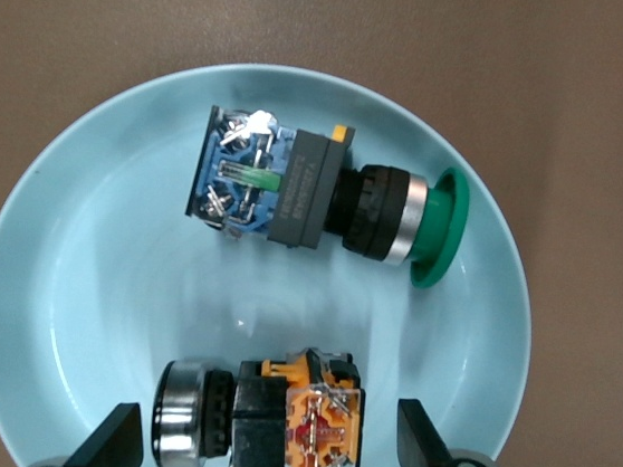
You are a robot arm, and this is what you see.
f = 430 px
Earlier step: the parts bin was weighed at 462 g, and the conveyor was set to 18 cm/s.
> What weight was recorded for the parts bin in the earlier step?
The parts bin was weighed at 462 g.
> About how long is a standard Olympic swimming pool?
50 metres
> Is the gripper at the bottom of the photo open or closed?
It is open
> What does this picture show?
Two push-button switches, one with a green button and one with an orange body, are on a light blue plate on a brown surface, with a black gripper at the bottom edge.
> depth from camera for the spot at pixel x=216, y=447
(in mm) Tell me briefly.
In camera coordinates, the spot at pixel x=216, y=447 has a depth of 135 mm.
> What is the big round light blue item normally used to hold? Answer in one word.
Food
